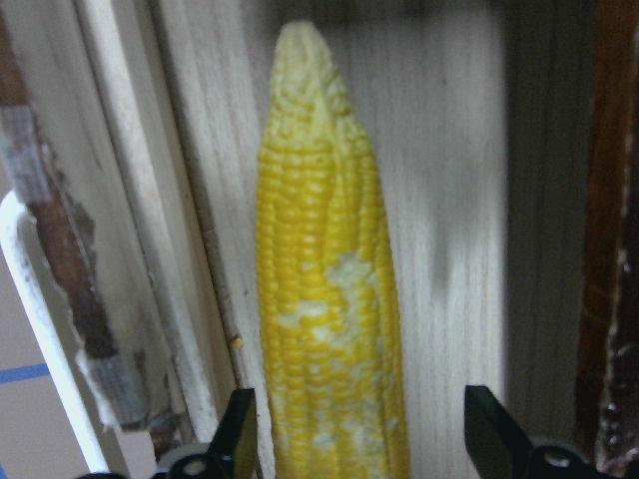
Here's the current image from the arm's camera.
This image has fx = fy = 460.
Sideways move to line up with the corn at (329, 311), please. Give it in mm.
10 mm left

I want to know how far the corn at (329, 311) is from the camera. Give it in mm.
113 mm

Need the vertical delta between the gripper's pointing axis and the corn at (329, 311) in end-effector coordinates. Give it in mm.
45 mm up

